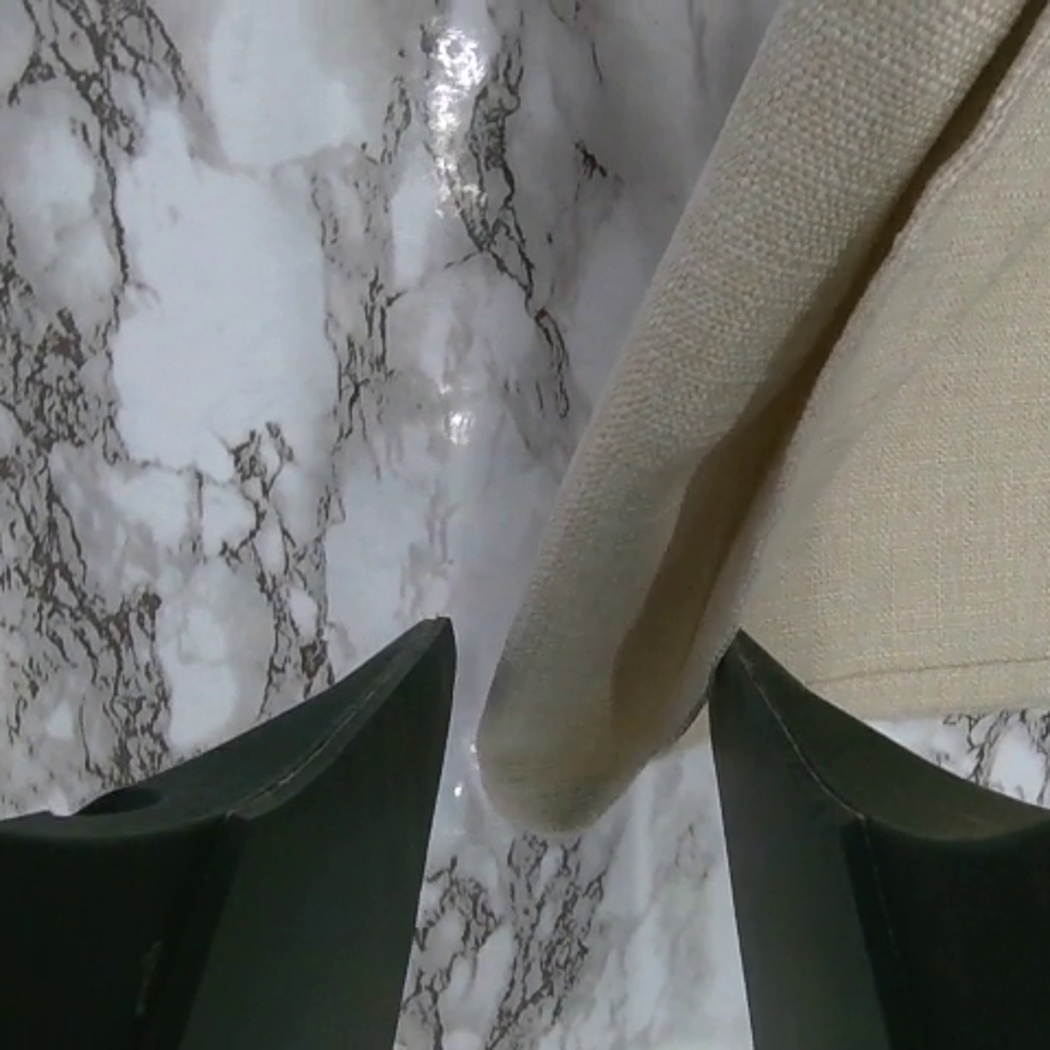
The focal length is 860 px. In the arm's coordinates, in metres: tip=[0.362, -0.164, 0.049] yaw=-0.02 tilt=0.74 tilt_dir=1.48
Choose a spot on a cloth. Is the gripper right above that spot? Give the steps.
Cloth: at (948, 427)
Spot straight below the gripper: (579, 643)
Error right in the image ≈ 0.076 m
Error up in the image ≈ 0.037 m
Image right, in the arm's axes = (cos(yaw), sin(yaw)) = (cos(-0.02), sin(-0.02)) = (1.000, -0.020)
Image up, in the arm's axes = (-sin(yaw), cos(yaw)) = (0.020, 1.000)
Move = error right × image right + error up × image up = 0.076 × (1.000, -0.020) + 0.037 × (0.020, 1.000) = (0.077, 0.035) m
New position = tip + move = (0.362, -0.164) + (0.077, 0.035) = (0.439, -0.129) m
Length of the move = √(0.077² + 0.035²) = 0.085 m
Lined up (within 0.02 m)? 0.085 ≥ 0.02, so no
